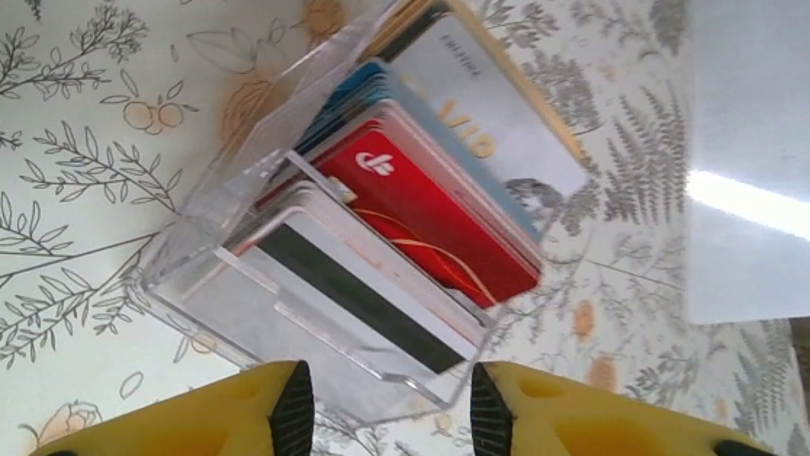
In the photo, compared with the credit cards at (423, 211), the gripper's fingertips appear lower.
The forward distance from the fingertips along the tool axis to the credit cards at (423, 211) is 3 inches.
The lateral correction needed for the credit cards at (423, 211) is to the right.
